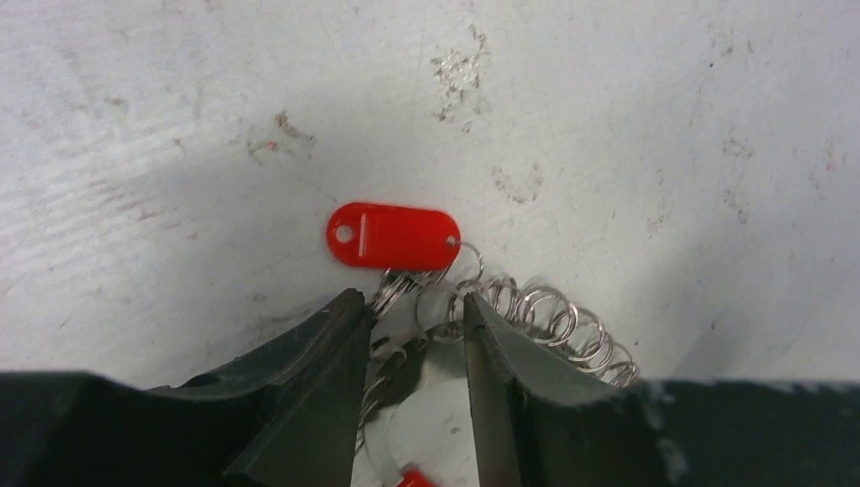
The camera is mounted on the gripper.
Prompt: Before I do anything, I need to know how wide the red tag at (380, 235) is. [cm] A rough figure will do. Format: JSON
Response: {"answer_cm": 2}

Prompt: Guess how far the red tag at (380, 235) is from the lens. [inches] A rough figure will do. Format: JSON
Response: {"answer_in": 6}

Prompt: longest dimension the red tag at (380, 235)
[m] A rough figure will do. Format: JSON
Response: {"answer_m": 0.05}

